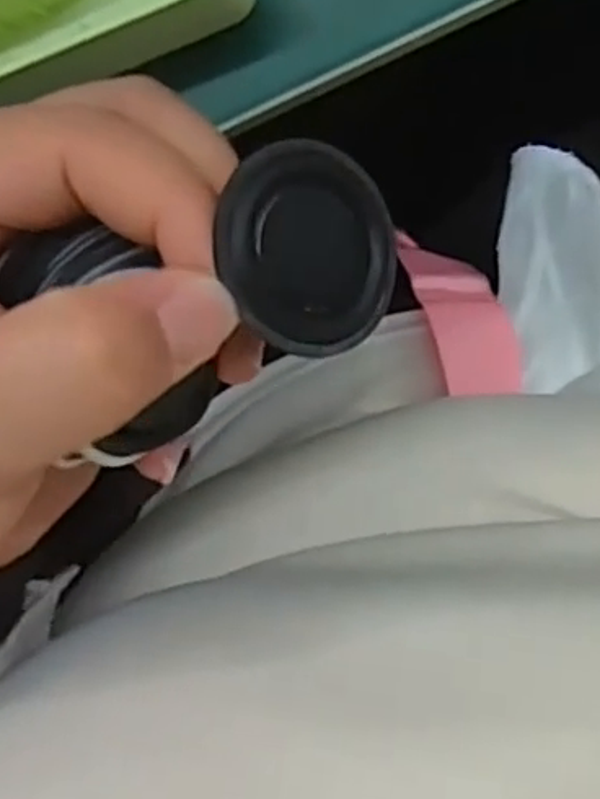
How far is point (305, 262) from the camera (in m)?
0.17
